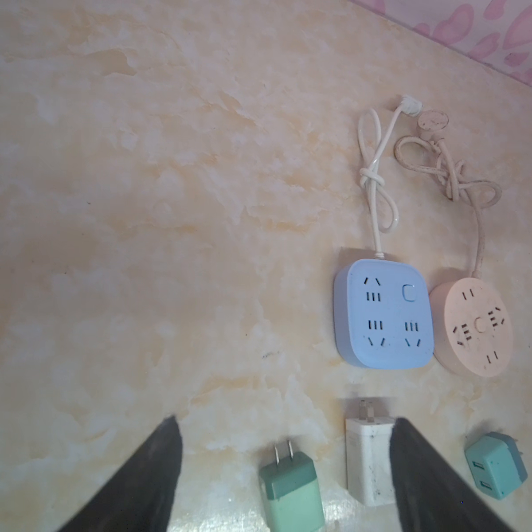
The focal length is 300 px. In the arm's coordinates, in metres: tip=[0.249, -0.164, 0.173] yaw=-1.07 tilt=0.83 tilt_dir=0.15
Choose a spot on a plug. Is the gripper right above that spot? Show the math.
Plug: pixel (290, 479)
Spot straight below the gripper: (207, 393)
Error right in the picture ≈ 0.061 m
Error up in the picture ≈ -0.057 m
Picture right, in the arm's axes = (cos(yaw), sin(yaw)) = (cos(-1.07), sin(-1.07)) = (0.480, -0.877)
Picture up, in the arm's axes = (-sin(yaw), cos(yaw)) = (0.877, 0.480)
Move = error right · picture right + error up · picture up = 0.061 · (0.480, -0.877) + (-0.057) · (0.877, 0.480) = (-0.021, -0.081) m
Target = tip + move = (0.249, -0.164) + (-0.021, -0.081) = (0.228, -0.245) m
Length of the move = √((-0.021)² + (-0.081)²) = 0.084 m
Lined up (within 0.02 m)? 0.084 ≥ 0.02, so no
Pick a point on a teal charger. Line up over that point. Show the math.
Teal charger: pixel (499, 473)
Spot straight below the gripper: (207, 393)
Error right in the picture ≈ 0.282 m
Error up in the picture ≈ -0.078 m
Picture right, in the arm's axes = (cos(yaw), sin(yaw)) = (cos(-1.07), sin(-1.07)) = (0.480, -0.877)
Picture up, in the arm's axes = (-sin(yaw), cos(yaw)) = (0.877, 0.480)
Move = error right · picture right + error up · picture up = 0.282 · (0.480, -0.877) + (-0.078) · (0.877, 0.480) = (0.067, -0.285) m
Target = tip + move = (0.249, -0.164) + (0.067, -0.285) = (0.316, -0.449) m
Length of the move = √(0.067² + (-0.285)²) = 0.293 m
Lined up already (within 0.02 m)? 0.293 ≥ 0.02, so no
